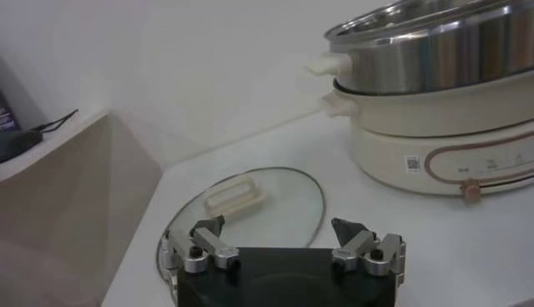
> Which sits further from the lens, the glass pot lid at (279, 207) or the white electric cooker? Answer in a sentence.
Of the white electric cooker and the glass pot lid at (279, 207), the more remote from the camera is the glass pot lid.
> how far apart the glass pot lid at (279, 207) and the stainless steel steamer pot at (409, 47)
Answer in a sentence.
The segment joining the glass pot lid at (279, 207) and the stainless steel steamer pot at (409, 47) has a length of 11.1 inches.
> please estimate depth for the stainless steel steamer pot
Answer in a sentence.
The camera sees the stainless steel steamer pot at a depth of 10.5 inches.
